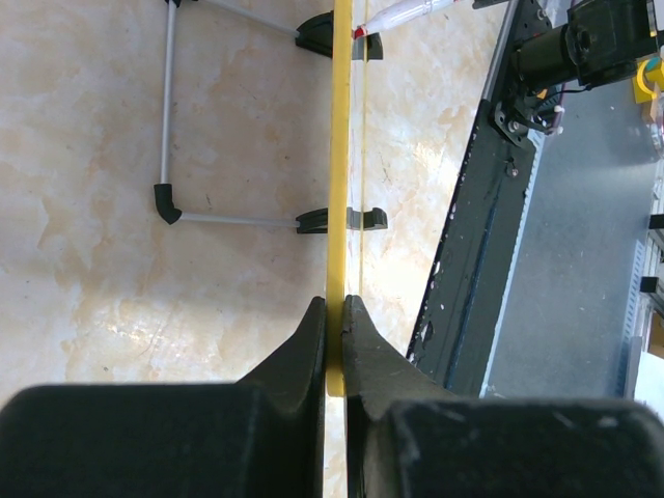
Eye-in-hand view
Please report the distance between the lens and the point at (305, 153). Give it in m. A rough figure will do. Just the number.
0.35
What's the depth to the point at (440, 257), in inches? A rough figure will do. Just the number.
18
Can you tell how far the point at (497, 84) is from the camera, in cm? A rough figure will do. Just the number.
51
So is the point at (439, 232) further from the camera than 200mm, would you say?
yes
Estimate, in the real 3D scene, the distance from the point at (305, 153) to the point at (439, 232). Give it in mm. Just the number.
174
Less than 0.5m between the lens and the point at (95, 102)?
yes
